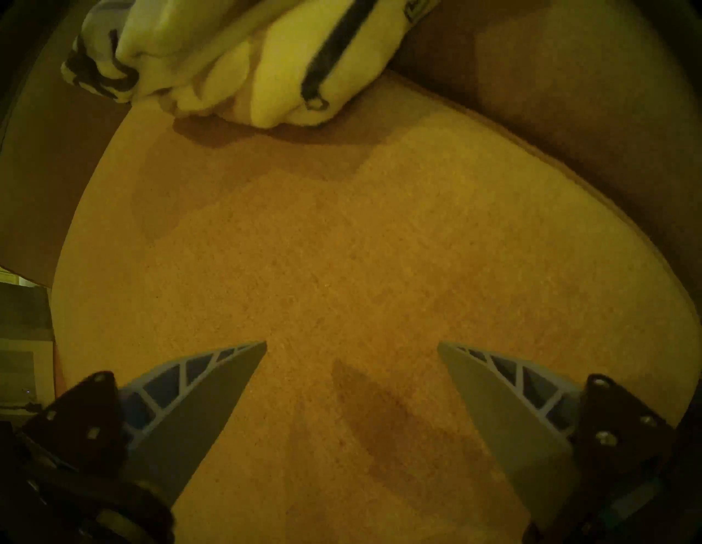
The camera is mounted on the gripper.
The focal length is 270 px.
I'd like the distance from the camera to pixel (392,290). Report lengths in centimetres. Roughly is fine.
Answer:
14 centimetres
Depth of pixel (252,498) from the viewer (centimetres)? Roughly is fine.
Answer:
15 centimetres
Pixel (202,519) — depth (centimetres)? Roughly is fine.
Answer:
16 centimetres
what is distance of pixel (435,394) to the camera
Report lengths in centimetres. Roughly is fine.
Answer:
13 centimetres
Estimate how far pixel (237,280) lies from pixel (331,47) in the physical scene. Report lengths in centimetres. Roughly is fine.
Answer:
15 centimetres
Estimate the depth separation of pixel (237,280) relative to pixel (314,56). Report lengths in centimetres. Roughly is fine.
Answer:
5 centimetres
